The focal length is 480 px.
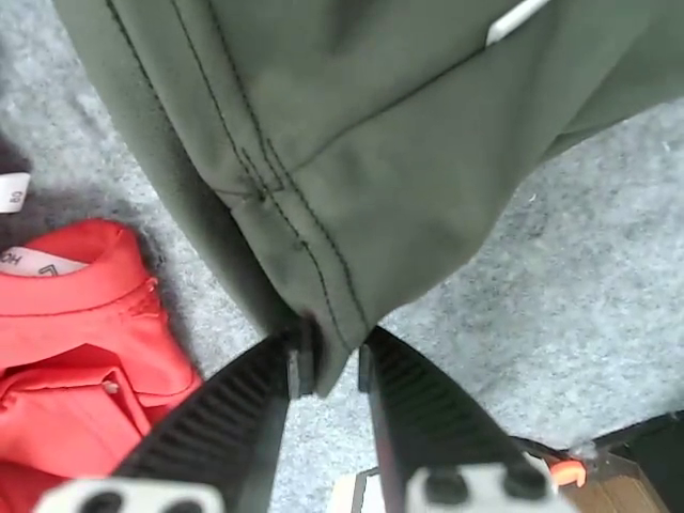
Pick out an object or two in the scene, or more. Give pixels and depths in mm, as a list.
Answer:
- red shirt [63,364]: 174 mm
- olive shirt [354,128]: 136 mm

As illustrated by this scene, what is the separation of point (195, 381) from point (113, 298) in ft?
0.21

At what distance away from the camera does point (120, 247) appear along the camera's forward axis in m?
0.15

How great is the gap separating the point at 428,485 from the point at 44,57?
142 mm

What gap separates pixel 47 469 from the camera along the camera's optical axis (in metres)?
0.20

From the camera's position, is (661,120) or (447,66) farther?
(661,120)

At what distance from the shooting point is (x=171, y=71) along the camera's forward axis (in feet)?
0.40

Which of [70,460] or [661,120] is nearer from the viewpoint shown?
[661,120]

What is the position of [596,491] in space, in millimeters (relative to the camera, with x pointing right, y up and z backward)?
(147, -134, -277)

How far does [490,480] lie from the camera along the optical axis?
7.6 centimetres

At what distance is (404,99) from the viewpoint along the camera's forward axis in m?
0.13

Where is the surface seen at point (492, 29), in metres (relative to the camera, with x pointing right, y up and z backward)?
(0.040, 0.060, -0.129)

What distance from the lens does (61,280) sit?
14.0cm

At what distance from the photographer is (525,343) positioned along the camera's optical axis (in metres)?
0.21

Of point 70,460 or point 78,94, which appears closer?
point 78,94

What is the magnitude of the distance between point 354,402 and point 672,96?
0.547 ft

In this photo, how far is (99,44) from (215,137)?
1.34 inches

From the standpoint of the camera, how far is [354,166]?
137 mm
